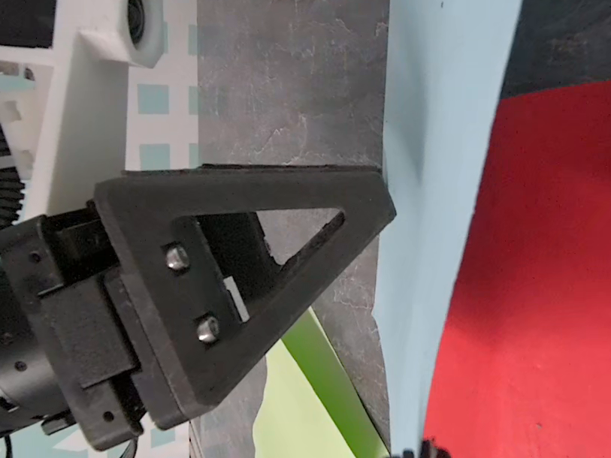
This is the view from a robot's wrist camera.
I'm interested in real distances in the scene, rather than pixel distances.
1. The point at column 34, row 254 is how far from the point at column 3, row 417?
About 2.8 inches, straight-line.
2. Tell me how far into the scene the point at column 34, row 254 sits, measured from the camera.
Close to 6.1 inches.
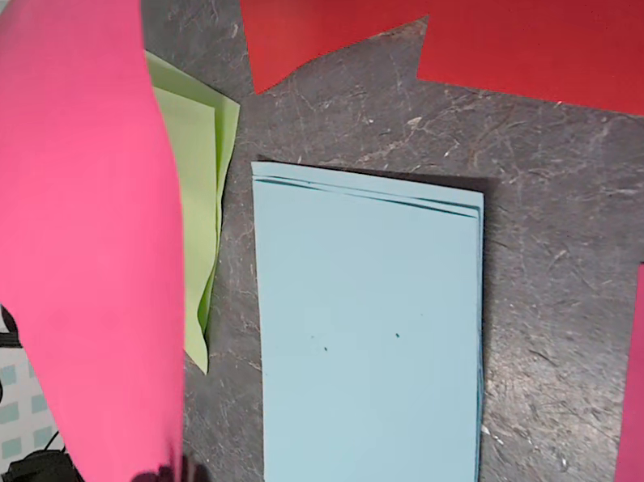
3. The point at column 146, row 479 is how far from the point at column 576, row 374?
About 7.5 inches, straight-line.
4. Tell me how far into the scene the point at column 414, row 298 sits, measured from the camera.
Close to 10.9 inches.
